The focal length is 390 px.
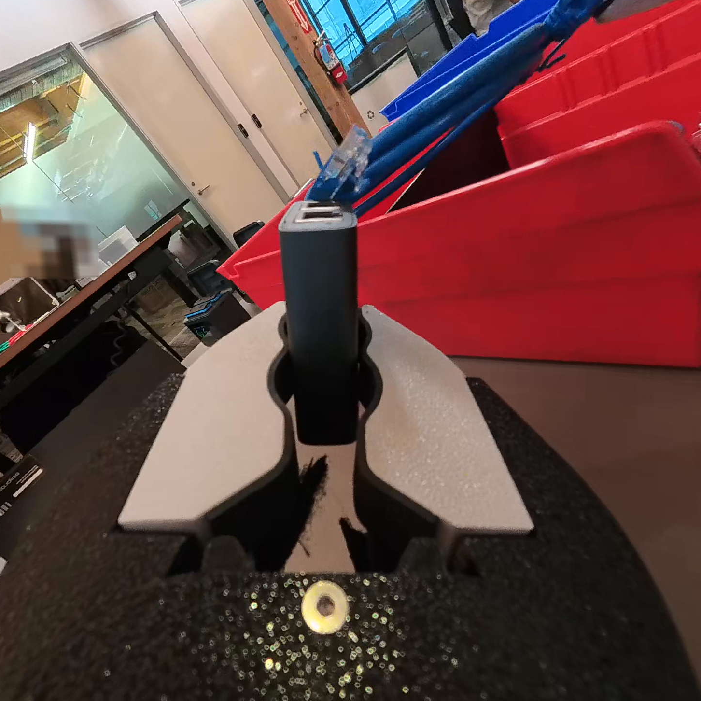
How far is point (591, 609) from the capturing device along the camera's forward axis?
5.7 cm

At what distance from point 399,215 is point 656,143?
8.1cm

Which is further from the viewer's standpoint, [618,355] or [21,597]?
[618,355]

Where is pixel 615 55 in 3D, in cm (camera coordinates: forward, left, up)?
(24.5, -16.1, 18.1)

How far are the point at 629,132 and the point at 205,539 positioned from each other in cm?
13.2

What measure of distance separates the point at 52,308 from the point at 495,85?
5.500 feet

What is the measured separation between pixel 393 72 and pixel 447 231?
4.80 m

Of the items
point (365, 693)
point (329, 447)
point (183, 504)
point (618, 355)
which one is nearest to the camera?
point (365, 693)

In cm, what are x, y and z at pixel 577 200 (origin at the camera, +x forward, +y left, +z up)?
(12.2, -6.8, 4.6)

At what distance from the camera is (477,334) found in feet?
0.67

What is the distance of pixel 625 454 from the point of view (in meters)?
0.15

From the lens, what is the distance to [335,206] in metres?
0.10

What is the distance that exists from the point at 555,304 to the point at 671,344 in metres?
0.04

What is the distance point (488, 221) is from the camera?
143mm

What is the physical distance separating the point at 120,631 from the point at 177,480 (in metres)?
0.03

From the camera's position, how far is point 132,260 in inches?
57.29

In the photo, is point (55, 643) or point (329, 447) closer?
point (55, 643)

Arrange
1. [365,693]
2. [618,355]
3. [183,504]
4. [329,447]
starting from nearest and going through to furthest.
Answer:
[365,693]
[183,504]
[618,355]
[329,447]

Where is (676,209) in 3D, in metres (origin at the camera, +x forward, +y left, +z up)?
(0.112, -0.088, 0.039)

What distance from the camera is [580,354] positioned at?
0.18 metres

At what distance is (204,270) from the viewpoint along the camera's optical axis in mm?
485

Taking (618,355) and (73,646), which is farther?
(618,355)

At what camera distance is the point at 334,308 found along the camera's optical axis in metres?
0.09
